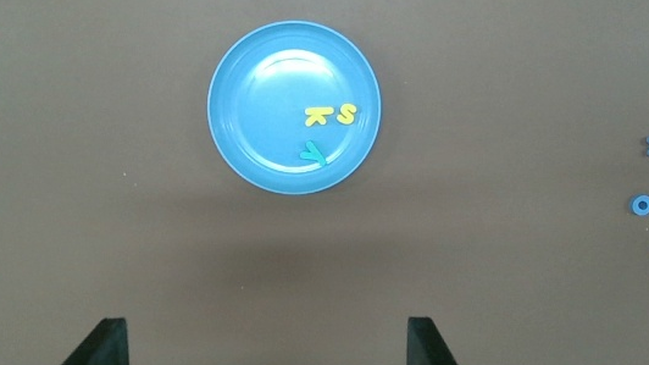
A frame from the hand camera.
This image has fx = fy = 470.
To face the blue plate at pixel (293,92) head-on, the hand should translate 0.003 m right and 0.094 m up.
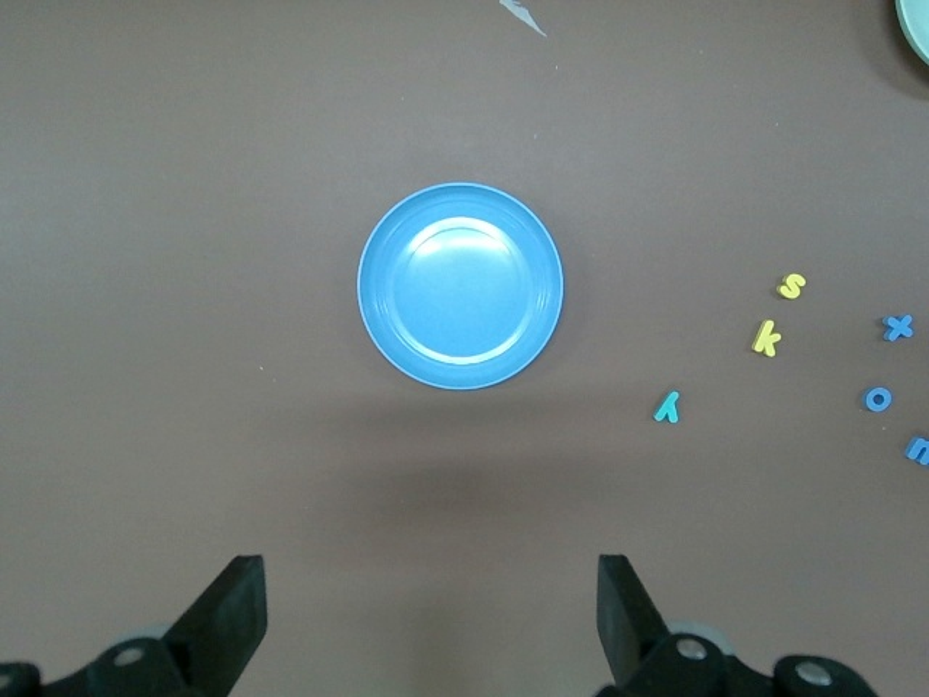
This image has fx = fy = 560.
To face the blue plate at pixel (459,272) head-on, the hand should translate 0.000 m right and 0.109 m up.
